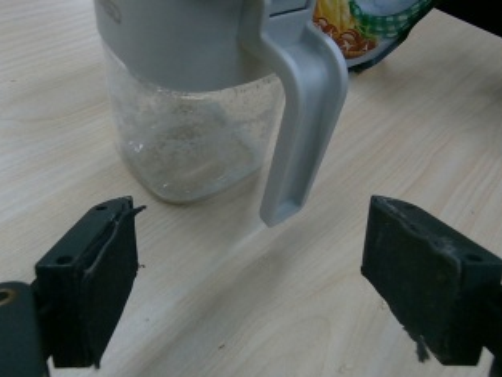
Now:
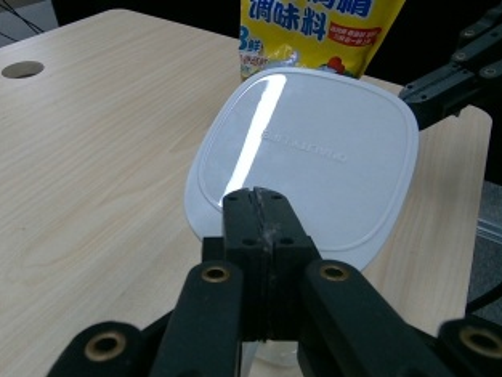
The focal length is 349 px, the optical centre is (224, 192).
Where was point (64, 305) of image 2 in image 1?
[32, 166]
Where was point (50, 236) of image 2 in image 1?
[40, 95]
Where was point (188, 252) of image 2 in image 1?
hidden
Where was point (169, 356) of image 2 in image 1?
on the gripper
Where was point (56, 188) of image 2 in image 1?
[63, 51]
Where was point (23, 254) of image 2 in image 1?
[4, 105]
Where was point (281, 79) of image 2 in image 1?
out of view
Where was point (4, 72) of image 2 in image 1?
out of view
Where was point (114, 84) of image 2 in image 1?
out of view
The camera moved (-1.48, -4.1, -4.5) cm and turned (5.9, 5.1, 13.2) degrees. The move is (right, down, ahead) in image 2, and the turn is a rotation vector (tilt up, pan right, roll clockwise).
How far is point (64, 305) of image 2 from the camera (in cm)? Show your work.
In image 1: (32, 166)
Lens distortion: small
Without the rotation = (32, 166) rotated by (-5.9, -5.1, -13.2) degrees = (-8, 252)
Disparity in x = -8 - 64 = -72 px
Pixels from centre = -8 - 224 = -232 px
Depth = (focal length × move right - pixels from centre × move ahead) / disparity = (349 × (-1.48) - (-232) × (-4.5)) / (-72) = (-516.52 - 1044) / (-72) = -1560.52 / (-72) = 21.7 cm
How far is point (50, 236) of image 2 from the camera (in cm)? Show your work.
In image 1: (40, 95)
Lens distortion: small
Without the rotation = (40, 95) rotated by (-5.9, -5.1, -13.2) degrees = (-12, 178)
Disparity in x = -12 - 50 = -62 px
Pixels from centre = -12 - 224 = -236 px
Depth = (focal length × move right - pixels from centre × move ahead) / disparity = (349 × (-1.48) - (-236) × (-4.5)) / (-62) = (-516.52 - 1062) / (-62) = -1578.52 / (-62) = 25.5 cm
